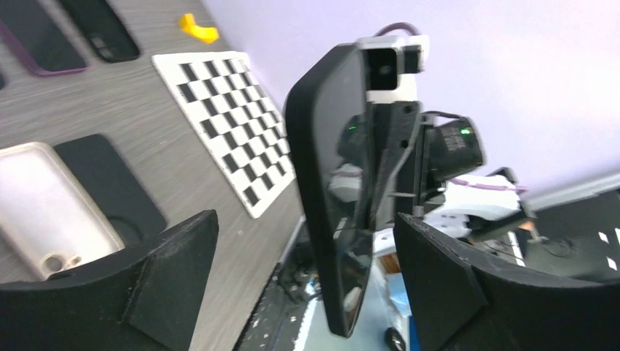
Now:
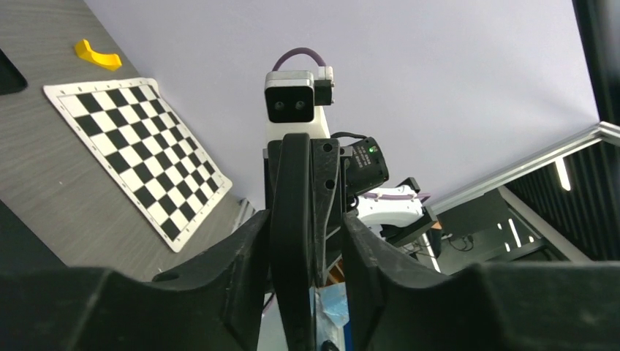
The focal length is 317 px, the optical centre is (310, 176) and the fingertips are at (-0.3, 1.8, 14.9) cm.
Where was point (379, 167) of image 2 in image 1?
[472, 151]
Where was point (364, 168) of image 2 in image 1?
[455, 151]
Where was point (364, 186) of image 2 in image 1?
[454, 171]
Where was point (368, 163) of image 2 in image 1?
[459, 146]
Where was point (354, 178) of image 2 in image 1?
[444, 162]
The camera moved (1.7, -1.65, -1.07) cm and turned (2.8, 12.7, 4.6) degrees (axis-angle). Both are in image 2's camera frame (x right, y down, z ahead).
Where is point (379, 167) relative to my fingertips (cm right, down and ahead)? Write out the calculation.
Match in image 1: (472, 151)
Lens distortion: too large to triangulate
Depth ≈ 35.6 cm
Right of the camera = (x − centre x) × depth ÷ focal length = (379 − 310) × 35.6 ÷ 317 = 7.7 cm
Down from the camera = (y − centre y) × depth ÷ focal length = (167 − 176) × 35.6 ÷ 317 = -1.0 cm
Offset = (right, down, depth) − fingertips = (7.7, -1.0, 35.6) − (-0.3, 1.8, 14.9) = (8.0, -2.8, 20.7) cm
Between the fingers? no
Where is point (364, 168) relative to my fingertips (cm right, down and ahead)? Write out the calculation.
Match in image 1: (455, 151)
Lens distortion: too large to triangulate
Depth ≈ 35.3 cm
Right of the camera = (x − centre x) × depth ÷ focal length = (364 − 310) × 35.3 ÷ 317 = 6.0 cm
Down from the camera = (y − centre y) × depth ÷ focal length = (168 − 176) × 35.3 ÷ 317 = -0.9 cm
Offset = (right, down, depth) − fingertips = (6.0, -0.9, 35.3) − (-0.3, 1.8, 14.9) = (6.3, -2.7, 20.4) cm
Between the fingers? no
